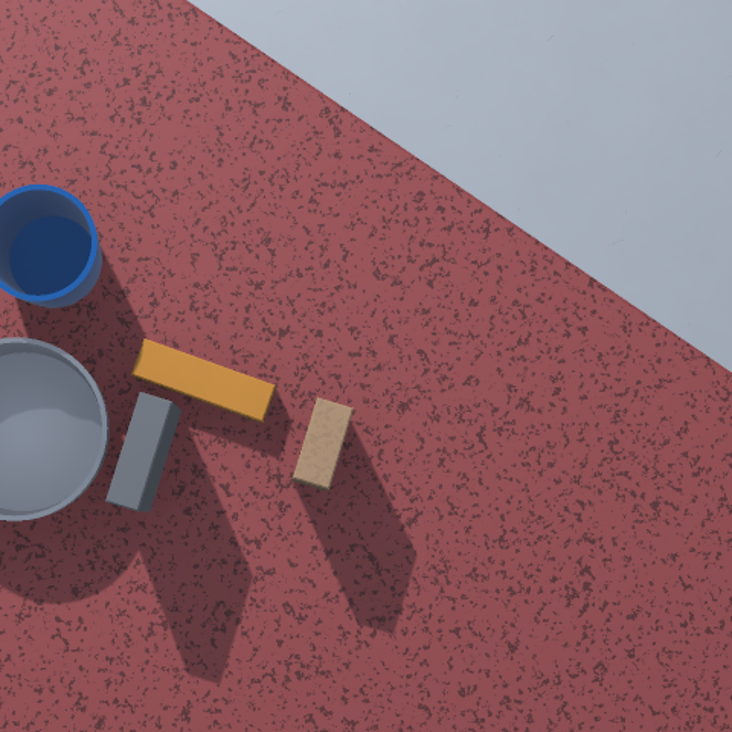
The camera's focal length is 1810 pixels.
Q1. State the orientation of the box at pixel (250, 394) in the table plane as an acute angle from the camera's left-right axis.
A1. 20 degrees

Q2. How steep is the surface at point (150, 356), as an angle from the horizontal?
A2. 0 degrees

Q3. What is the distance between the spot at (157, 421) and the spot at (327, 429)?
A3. 7.9cm

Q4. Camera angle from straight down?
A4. 5 degrees

